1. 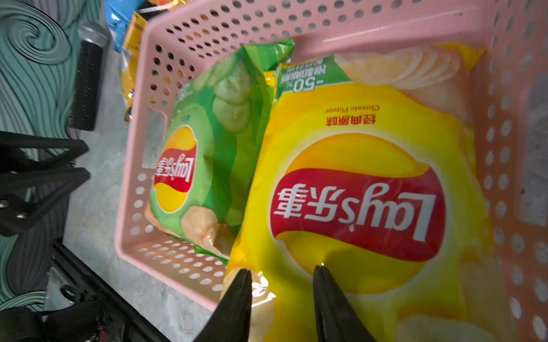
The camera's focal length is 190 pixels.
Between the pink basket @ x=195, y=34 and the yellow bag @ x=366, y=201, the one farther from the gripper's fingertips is the pink basket.
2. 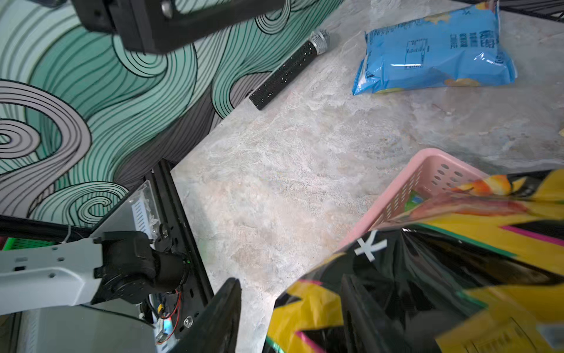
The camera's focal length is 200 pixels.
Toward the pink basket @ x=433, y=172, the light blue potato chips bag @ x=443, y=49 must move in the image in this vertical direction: down.
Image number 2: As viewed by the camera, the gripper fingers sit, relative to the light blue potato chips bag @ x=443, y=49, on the left.
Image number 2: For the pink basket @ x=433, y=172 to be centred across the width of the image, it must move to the left.
